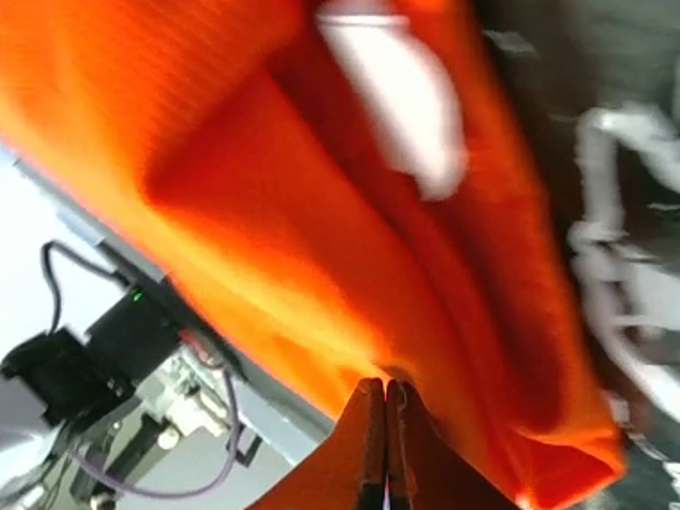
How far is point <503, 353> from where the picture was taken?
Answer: Maybe 128 mm.
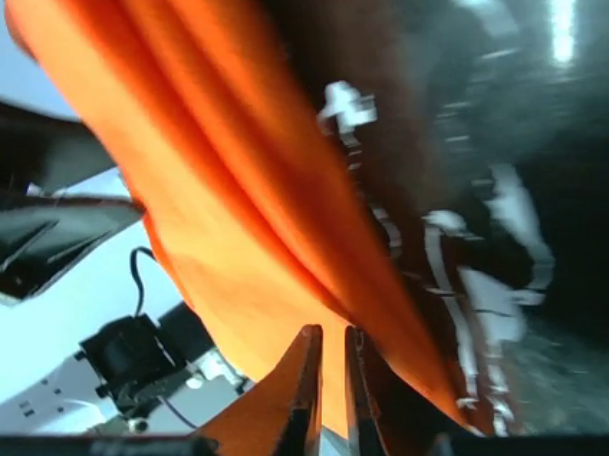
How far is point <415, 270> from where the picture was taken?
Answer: Maybe 130 mm.
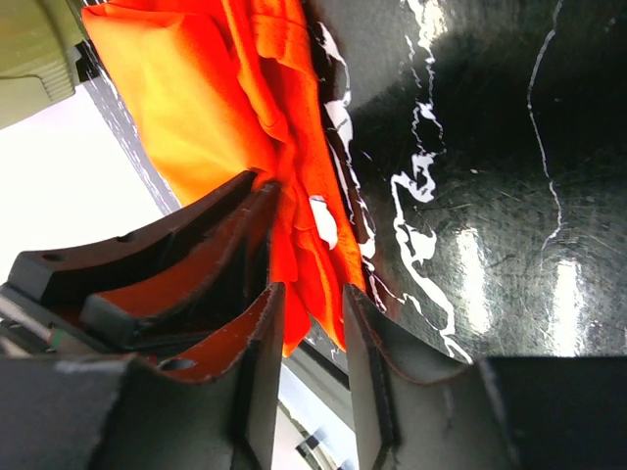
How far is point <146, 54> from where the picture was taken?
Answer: Maybe 181 mm.
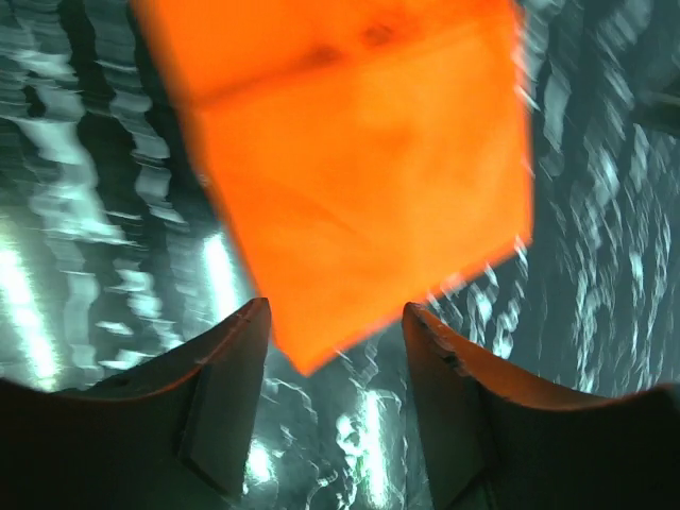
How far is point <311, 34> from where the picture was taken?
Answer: Maybe 218 mm.
